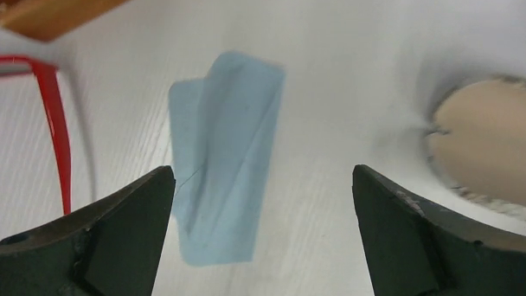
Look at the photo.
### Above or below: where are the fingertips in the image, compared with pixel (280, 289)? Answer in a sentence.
In the image, the fingertips are above pixel (280, 289).

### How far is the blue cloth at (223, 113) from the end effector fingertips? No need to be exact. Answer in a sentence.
Right now, the blue cloth at (223, 113) is 4 in from the gripper tips.

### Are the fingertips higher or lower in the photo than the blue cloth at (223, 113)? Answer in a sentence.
The fingertips are lower in the photo.

